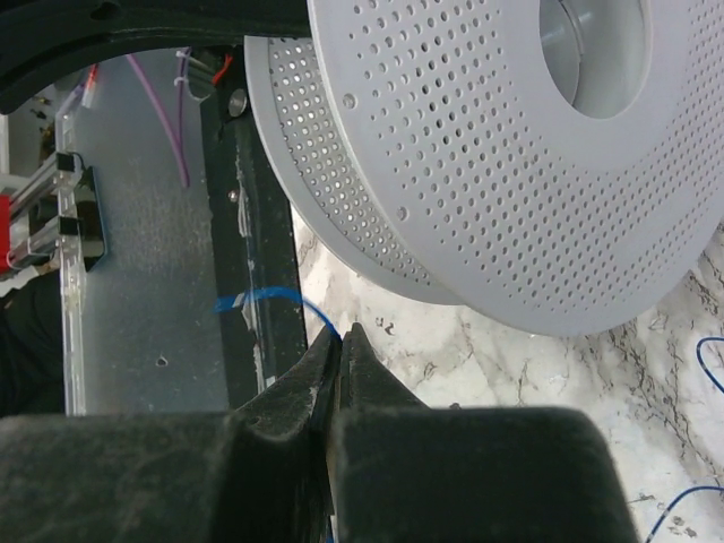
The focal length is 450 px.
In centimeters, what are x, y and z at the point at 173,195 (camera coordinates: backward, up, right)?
(-56.5, 10.2, -24.6)

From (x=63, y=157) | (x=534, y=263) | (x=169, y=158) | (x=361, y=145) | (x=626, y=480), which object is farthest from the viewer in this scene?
(x=63, y=157)

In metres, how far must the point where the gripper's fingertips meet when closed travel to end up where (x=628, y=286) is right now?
0.100

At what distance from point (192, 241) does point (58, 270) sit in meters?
0.540

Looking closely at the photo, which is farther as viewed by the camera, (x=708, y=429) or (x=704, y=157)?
(x=708, y=429)

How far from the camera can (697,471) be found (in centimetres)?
23.5

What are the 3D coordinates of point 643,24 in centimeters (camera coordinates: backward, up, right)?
(-14.9, 8.5, 9.5)

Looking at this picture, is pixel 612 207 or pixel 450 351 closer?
pixel 612 207

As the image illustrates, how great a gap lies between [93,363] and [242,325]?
38.9 centimetres

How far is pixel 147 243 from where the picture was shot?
603 millimetres

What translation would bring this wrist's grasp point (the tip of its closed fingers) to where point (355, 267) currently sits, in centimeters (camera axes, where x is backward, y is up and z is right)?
(-2.9, 2.2, 0.2)

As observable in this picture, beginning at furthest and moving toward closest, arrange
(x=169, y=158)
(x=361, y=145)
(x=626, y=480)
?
(x=169, y=158), (x=626, y=480), (x=361, y=145)

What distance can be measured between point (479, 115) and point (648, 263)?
9.2cm

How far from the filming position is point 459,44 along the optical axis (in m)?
0.114

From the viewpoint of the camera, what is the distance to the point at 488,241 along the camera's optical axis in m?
0.126

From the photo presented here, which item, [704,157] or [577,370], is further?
[577,370]

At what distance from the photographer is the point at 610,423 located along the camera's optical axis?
0.856 ft

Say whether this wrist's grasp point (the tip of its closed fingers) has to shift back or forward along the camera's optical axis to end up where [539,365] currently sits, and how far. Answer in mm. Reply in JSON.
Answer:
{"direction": "forward", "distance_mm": 138}

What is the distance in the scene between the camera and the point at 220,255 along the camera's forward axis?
500 mm

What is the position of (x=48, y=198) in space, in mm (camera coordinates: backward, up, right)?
(-847, 147, -614)

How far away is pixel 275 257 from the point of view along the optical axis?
0.446 m

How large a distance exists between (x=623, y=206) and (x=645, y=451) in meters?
0.174

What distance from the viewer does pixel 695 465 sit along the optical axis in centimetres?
23.6

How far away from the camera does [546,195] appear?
0.438 feet

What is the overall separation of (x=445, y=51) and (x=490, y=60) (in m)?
0.015

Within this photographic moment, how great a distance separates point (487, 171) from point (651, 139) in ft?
0.243

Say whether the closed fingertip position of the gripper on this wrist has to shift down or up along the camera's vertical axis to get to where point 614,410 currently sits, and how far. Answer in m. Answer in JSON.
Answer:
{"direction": "down", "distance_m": 0.061}
